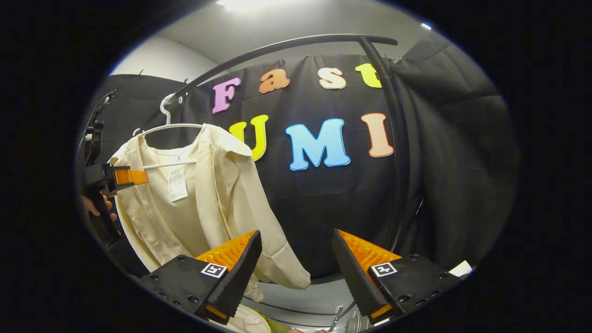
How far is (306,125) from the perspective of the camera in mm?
871

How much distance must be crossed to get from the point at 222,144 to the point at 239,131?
0.751 metres

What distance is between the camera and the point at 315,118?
0.861m

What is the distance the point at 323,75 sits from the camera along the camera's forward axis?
0.846m

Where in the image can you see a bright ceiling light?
(240, 4)

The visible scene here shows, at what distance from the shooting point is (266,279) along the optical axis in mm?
341

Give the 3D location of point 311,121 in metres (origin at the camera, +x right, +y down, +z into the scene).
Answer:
(0.088, -0.340, 0.865)

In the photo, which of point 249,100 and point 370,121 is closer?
point 370,121

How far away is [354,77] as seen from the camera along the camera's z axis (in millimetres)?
798

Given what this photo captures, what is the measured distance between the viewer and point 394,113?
12.6cm

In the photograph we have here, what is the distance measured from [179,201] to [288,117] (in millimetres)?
819

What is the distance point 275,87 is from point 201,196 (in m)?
0.989

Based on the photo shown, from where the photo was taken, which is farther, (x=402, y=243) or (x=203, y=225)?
(x=402, y=243)

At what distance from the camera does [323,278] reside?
2.977 feet

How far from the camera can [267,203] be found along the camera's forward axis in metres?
0.345

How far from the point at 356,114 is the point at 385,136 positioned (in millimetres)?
234

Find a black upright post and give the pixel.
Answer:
(398,153)

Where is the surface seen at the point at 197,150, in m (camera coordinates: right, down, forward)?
(-0.220, -0.049, 0.272)
